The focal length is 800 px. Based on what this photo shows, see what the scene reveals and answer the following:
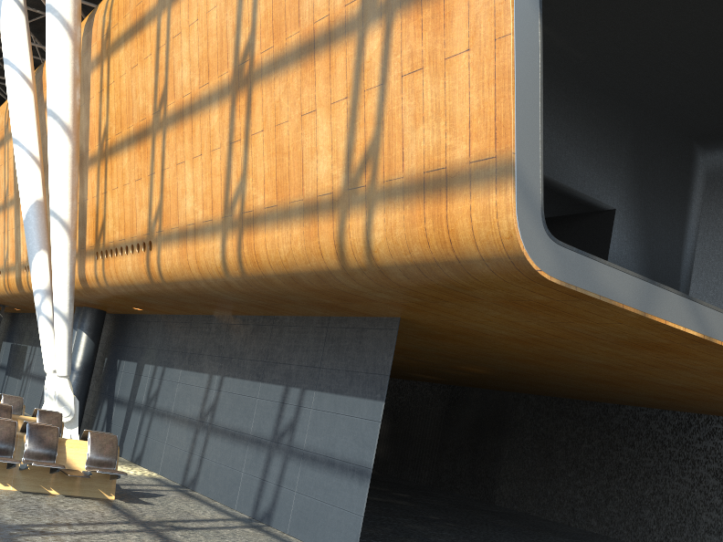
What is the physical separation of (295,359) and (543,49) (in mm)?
6955

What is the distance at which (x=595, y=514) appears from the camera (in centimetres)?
1914

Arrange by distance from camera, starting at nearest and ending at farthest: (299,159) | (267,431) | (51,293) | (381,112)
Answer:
(381,112) < (299,159) < (267,431) < (51,293)

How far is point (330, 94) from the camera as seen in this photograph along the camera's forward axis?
26.3 feet

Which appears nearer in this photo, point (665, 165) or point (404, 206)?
point (404, 206)

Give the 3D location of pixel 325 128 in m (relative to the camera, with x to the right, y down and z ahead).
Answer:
(-0.35, -1.40, 8.09)

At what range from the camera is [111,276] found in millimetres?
13869

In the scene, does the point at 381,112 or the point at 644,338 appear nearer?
the point at 381,112

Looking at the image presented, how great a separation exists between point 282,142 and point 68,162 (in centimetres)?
711

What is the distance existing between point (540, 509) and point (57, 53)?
15.4m

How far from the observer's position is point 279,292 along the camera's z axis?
385 inches

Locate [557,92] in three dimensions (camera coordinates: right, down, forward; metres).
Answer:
(3.55, -3.22, 14.83)

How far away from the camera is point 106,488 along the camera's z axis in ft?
36.0

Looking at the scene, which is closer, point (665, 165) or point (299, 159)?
point (299, 159)

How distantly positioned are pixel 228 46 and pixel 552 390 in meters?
10.6

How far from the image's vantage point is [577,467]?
1997 centimetres

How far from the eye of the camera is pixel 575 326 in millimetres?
7951

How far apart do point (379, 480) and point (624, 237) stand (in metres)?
10.9

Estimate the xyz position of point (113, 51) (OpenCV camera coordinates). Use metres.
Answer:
(-4.01, -3.54, 13.49)

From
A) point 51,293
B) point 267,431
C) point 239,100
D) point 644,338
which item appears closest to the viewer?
point 644,338

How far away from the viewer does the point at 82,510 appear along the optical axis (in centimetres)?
973

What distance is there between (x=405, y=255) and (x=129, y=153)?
729 centimetres

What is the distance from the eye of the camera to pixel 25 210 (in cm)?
1639
